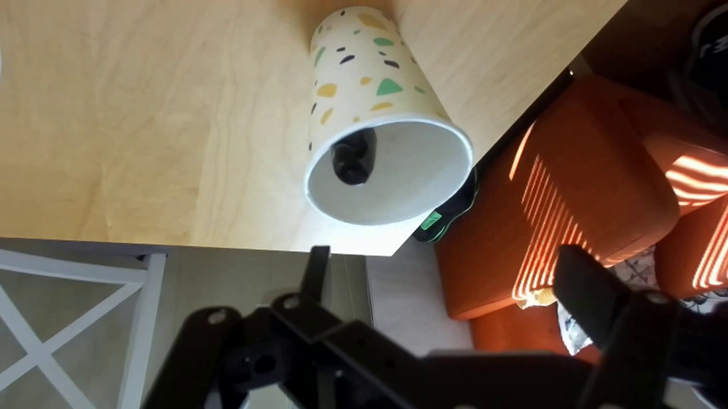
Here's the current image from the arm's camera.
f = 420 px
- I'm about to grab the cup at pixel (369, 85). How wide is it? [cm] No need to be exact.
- 7 centimeters.
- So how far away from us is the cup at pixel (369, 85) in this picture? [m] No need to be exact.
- 0.20 meters.
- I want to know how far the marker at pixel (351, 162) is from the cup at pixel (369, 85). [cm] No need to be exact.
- 5 centimeters.
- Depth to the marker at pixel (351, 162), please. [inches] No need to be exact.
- 7 inches.
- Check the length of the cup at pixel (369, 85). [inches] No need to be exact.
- 4 inches.
